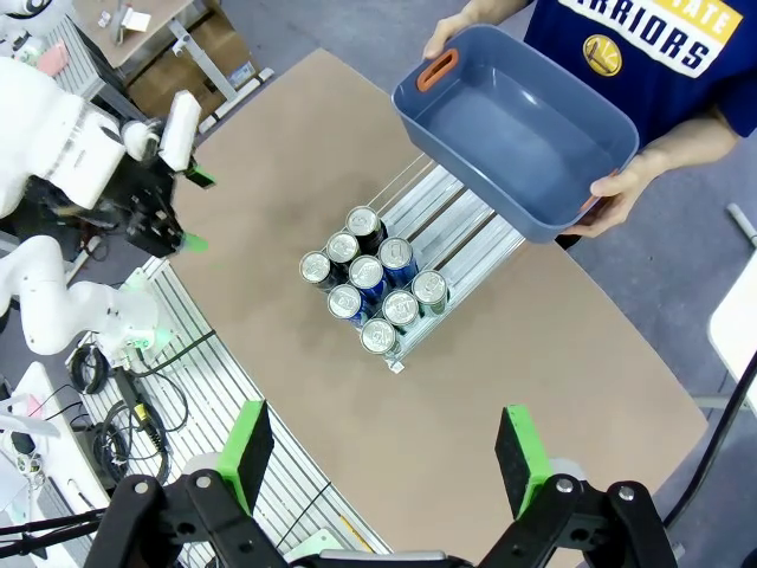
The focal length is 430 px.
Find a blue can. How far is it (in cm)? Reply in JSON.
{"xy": [367, 271], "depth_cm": 63.8}
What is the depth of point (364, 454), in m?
0.72
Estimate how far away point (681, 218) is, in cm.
153.6
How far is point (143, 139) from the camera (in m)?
0.33
